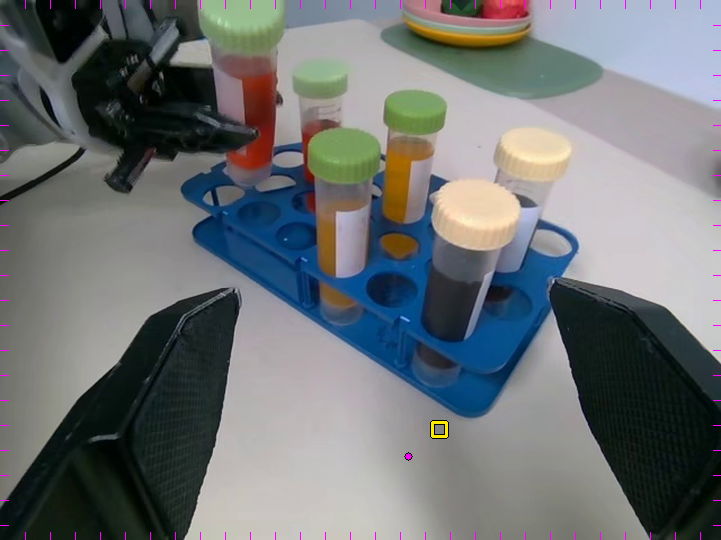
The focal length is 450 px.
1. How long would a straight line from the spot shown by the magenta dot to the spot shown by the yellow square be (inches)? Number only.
0.9
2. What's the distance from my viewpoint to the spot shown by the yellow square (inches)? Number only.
8.9
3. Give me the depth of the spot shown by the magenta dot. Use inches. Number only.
8.5
